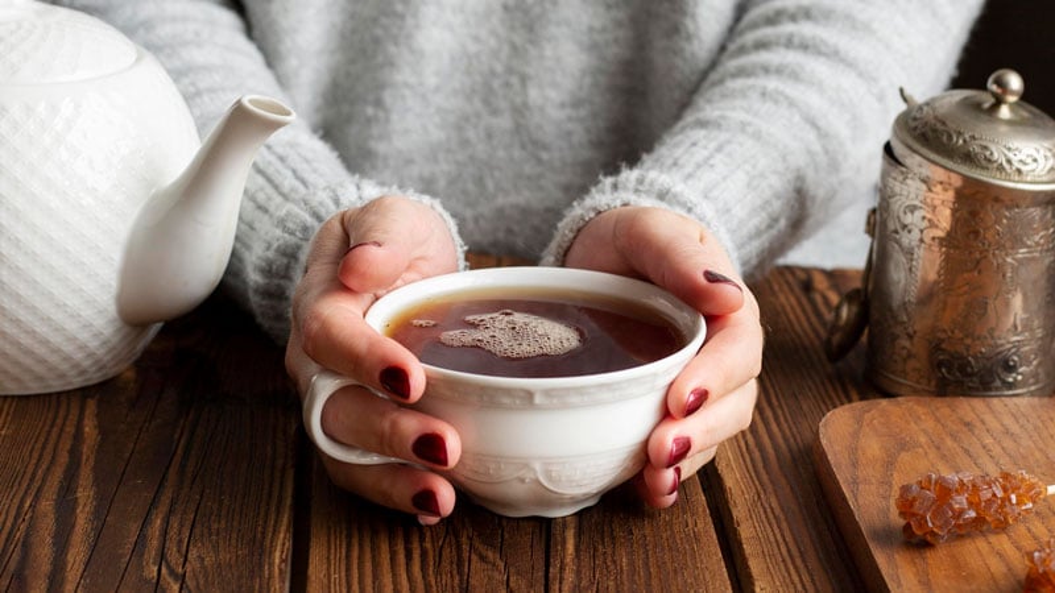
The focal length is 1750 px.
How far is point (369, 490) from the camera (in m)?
0.564
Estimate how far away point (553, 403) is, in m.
0.519
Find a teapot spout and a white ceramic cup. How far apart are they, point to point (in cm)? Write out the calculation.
Teapot spout: pixel (194, 219), depth ≈ 62.1 cm
White ceramic cup: pixel (533, 414), depth ≈ 52.2 cm
Difference across the image ≈ 13.5 cm
Depth difference = 62.1 - 52.2 = 9.9 cm
Straight-line distance = √(difference across the image² + depth difference²) = √(13.5² + 9.9²) = 16.7 cm
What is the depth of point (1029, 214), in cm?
61.8
